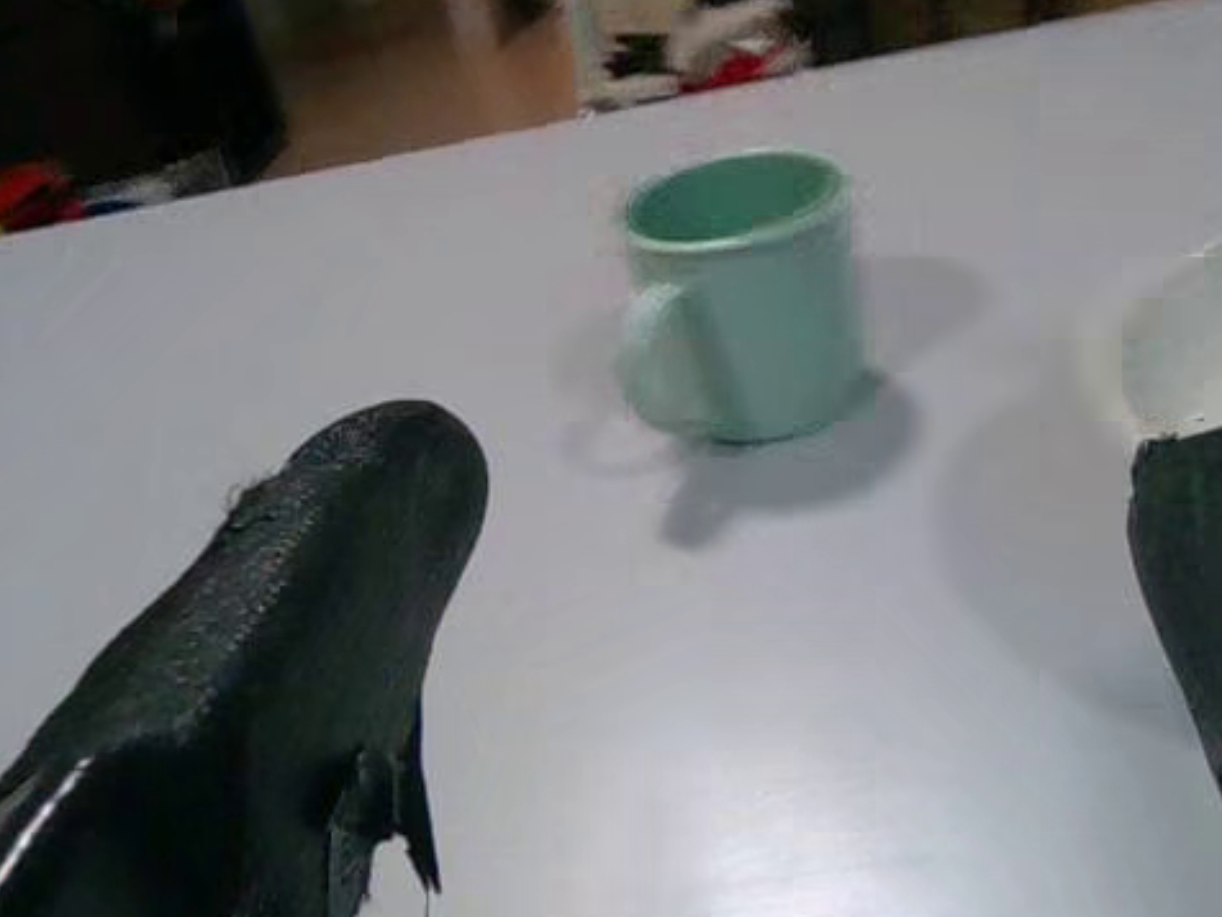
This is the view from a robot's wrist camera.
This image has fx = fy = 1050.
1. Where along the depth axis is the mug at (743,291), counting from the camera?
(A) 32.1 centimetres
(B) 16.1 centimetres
(A) 32.1 centimetres
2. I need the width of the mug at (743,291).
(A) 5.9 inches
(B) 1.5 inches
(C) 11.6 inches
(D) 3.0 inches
(D) 3.0 inches
